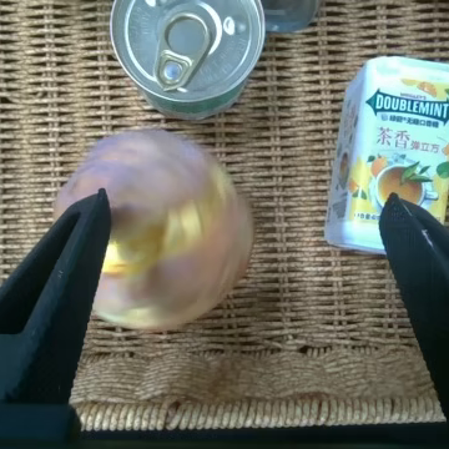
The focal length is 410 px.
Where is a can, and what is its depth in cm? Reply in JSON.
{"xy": [187, 50], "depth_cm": 17.4}
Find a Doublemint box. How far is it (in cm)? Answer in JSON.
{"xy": [394, 149], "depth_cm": 16.6}
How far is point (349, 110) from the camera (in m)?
0.19
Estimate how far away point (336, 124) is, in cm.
21.3
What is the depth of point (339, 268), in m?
0.21
